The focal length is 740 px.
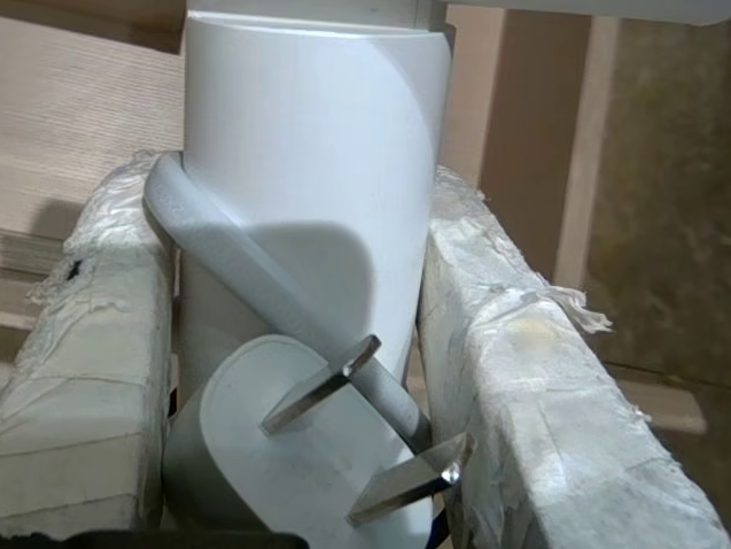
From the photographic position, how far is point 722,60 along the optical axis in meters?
0.55

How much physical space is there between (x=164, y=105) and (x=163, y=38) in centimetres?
5.0

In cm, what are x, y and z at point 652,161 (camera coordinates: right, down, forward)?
(21.2, -8.7, 60.3)

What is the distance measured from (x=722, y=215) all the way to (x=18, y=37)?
492mm

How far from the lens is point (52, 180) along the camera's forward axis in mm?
490

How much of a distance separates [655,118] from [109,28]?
0.42 meters

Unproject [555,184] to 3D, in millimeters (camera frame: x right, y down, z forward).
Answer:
(118, -58, 501)

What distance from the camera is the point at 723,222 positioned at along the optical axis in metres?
0.53

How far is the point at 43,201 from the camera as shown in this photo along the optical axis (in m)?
0.49

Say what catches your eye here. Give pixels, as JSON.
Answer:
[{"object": "grey cord", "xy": [236, 254]}, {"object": "plug", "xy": [293, 450]}]

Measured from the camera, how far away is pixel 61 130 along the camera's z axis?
0.49 metres

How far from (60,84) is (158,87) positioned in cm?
7.1

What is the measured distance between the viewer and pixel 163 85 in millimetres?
515

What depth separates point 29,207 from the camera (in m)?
0.48

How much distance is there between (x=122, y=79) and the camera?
50.6 cm
